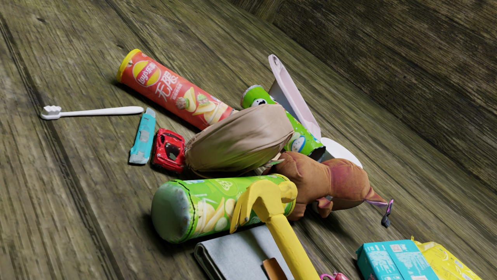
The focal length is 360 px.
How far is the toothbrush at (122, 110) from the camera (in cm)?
54.1
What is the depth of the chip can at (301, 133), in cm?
82.6
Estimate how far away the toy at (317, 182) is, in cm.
63.0
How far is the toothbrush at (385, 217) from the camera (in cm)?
86.4
